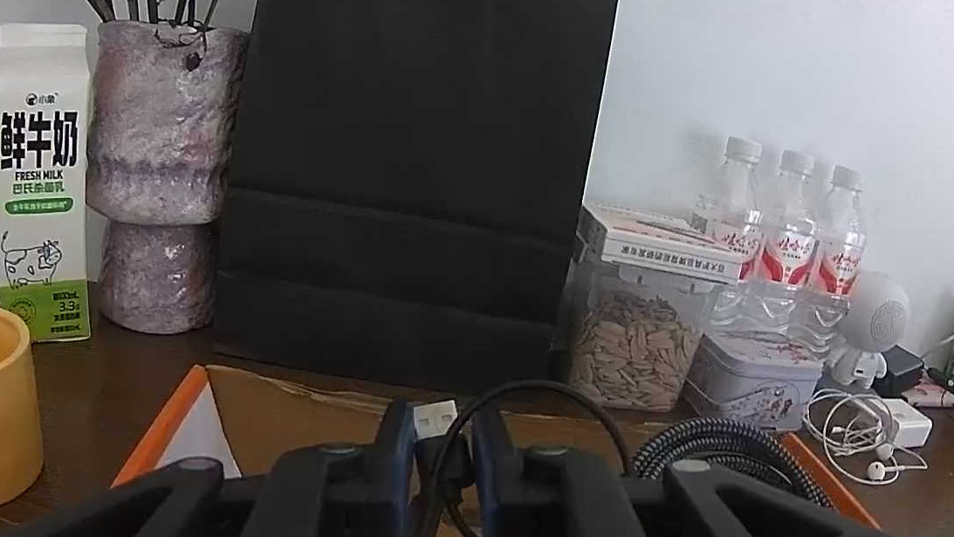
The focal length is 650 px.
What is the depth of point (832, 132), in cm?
55.2
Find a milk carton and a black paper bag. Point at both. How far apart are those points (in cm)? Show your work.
Milk carton: pixel (44, 72), depth ≈ 37.4 cm
Black paper bag: pixel (422, 92), depth ≈ 43.9 cm
Difference across the image ≈ 26.0 cm
Depth difference = 43.9 − 37.4 = 6.5 cm
Total distance = √(difference across the image² + depth difference²) = √(26.0² + 6.5²) = 26.8 cm
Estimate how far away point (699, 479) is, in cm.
8.7
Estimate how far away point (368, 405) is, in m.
0.314
